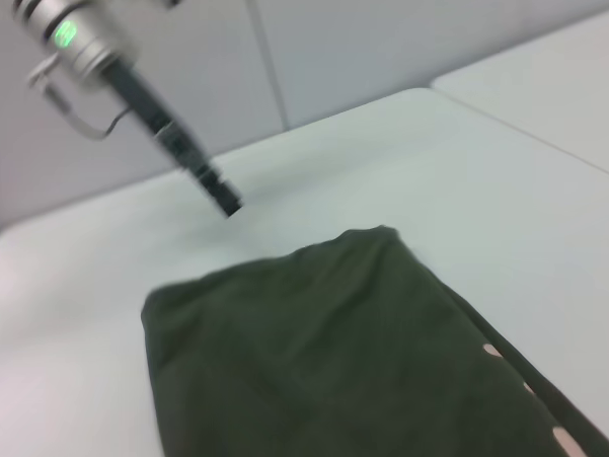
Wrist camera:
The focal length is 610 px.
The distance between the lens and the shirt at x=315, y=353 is 46.0 centimeters.
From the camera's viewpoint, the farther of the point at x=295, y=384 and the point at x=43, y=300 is the point at x=43, y=300.
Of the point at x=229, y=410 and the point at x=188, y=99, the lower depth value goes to the point at x=229, y=410.
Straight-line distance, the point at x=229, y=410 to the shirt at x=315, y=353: 7.6 centimeters.
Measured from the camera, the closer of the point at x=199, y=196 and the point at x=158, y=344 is the point at x=158, y=344.
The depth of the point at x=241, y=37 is 81.1 centimeters.
